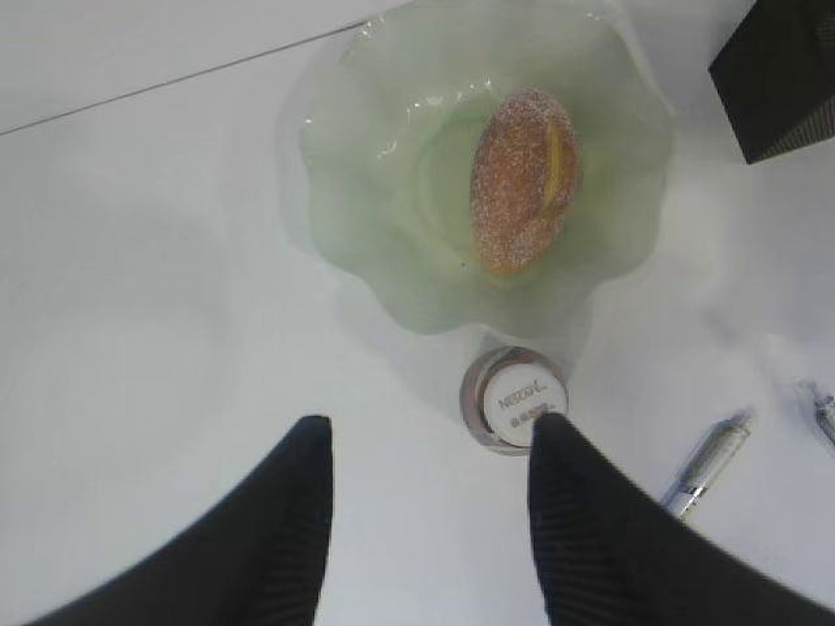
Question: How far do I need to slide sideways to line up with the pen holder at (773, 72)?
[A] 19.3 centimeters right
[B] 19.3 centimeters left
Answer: A

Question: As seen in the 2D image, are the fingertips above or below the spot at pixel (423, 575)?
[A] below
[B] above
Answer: B

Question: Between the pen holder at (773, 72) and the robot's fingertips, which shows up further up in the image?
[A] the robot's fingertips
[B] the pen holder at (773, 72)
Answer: B

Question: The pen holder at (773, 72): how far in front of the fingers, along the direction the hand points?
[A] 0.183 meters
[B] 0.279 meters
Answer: B

